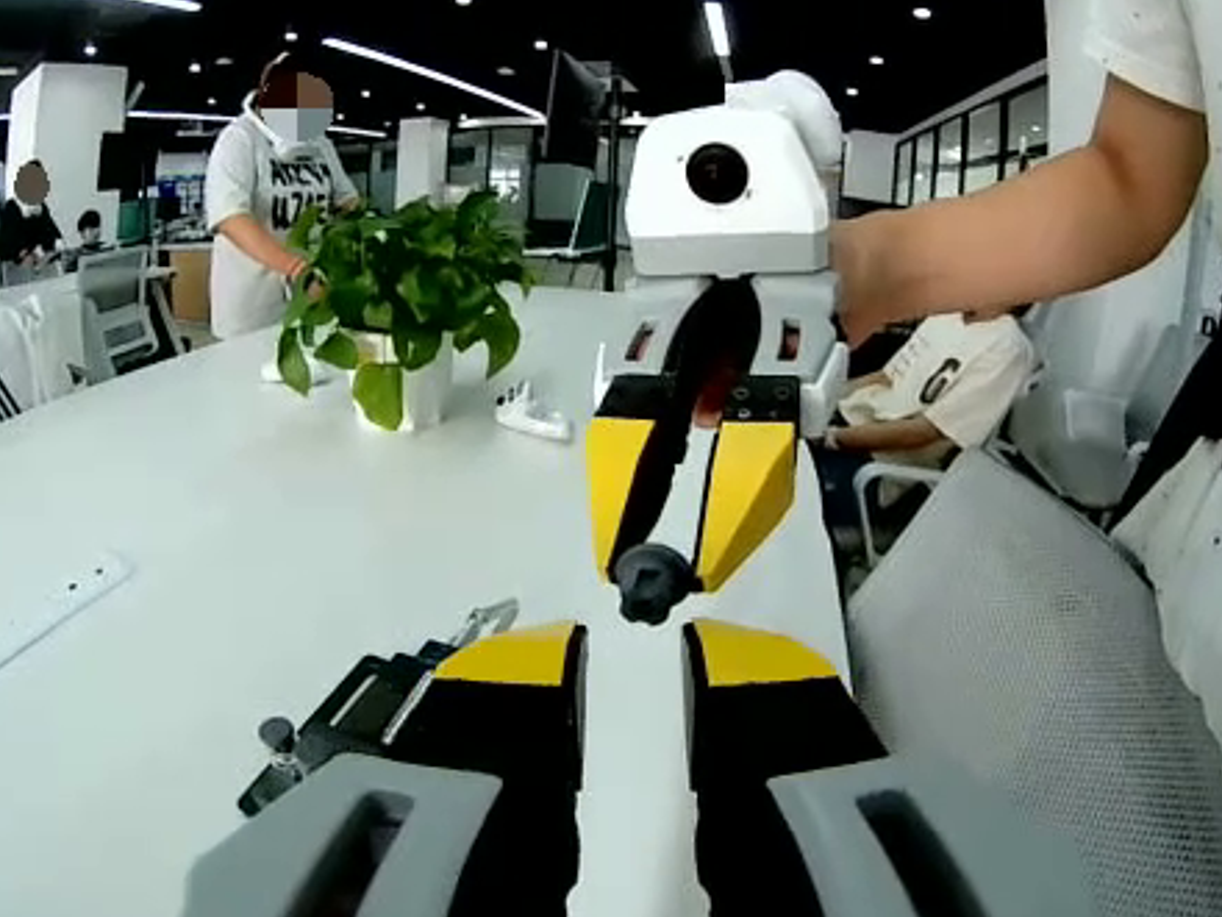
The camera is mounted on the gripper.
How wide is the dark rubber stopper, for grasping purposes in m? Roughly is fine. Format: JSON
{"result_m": 0.02}
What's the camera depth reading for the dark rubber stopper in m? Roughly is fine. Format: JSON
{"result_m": 0.13}
